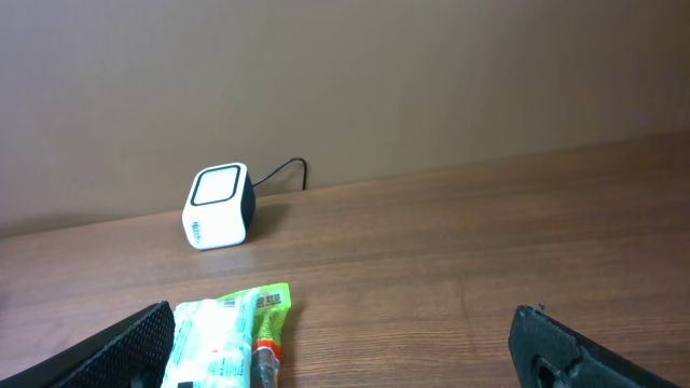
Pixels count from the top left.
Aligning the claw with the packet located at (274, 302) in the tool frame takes 0.068 m left and 0.172 m down.
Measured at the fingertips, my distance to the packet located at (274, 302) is 0.272 m.
